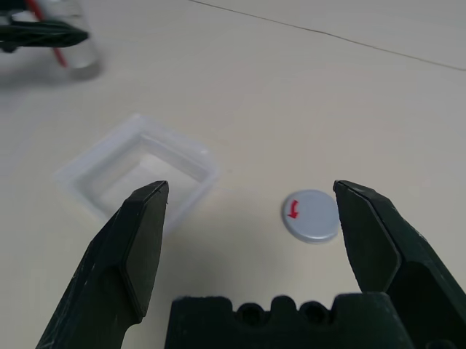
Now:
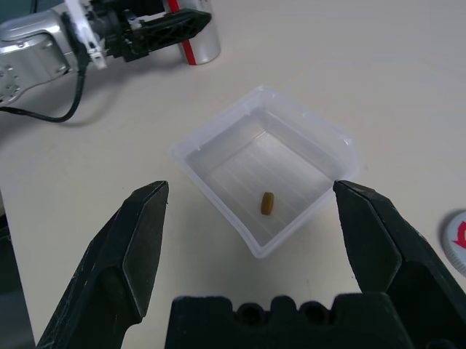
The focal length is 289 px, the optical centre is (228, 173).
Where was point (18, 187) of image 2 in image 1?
out of view
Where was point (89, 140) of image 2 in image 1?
out of view
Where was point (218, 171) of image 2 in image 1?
[106, 191]
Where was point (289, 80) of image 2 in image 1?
[166, 106]
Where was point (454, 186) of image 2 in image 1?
[290, 176]
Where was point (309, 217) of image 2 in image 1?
[186, 217]
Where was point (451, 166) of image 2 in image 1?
[288, 161]
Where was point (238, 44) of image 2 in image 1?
[120, 77]
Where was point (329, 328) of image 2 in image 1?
on the gripper
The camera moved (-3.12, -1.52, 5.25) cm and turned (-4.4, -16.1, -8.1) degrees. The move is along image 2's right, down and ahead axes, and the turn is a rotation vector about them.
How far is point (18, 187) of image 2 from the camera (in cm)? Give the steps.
In image 1: out of view, so can't triangulate
Estimated depth ≈ 32.7 cm
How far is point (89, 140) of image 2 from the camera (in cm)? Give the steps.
In image 1: out of view, so can't triangulate
Estimated depth ≈ 36.2 cm
